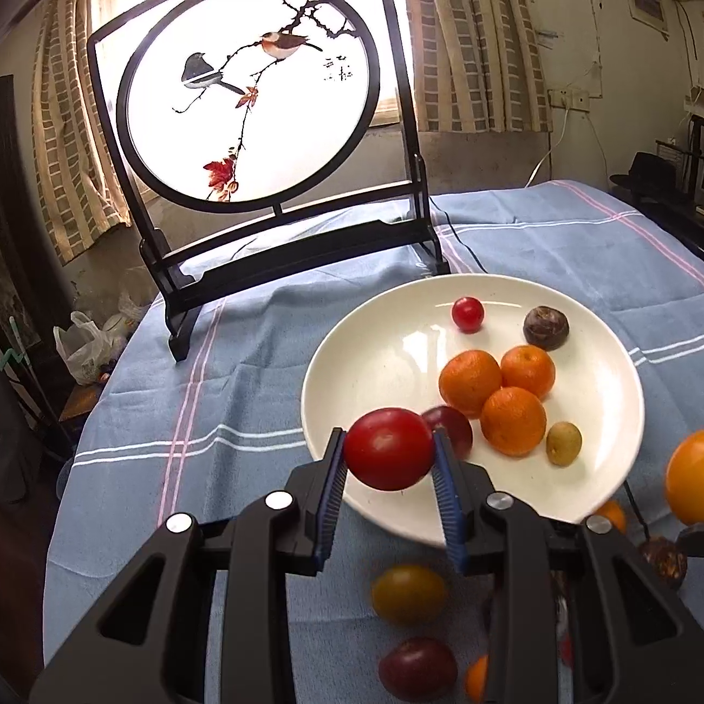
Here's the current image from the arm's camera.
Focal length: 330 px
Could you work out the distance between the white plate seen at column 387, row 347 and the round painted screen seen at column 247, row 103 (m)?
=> 0.303 m
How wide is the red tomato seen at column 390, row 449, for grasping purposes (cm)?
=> 2.9 cm
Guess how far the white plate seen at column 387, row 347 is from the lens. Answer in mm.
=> 296 mm
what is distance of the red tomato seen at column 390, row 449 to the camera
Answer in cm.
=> 10.2 cm
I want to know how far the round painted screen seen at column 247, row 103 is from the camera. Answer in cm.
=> 25.4 cm
